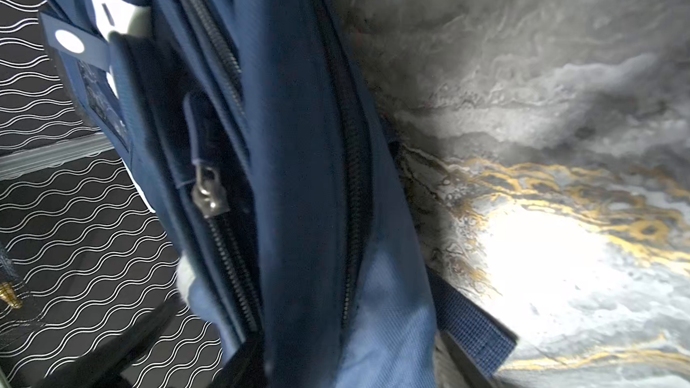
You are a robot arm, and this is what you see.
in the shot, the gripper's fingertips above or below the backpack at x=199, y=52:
below
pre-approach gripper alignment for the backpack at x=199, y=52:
49 mm to the left, 87 mm up
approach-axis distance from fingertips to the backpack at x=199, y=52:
33 mm
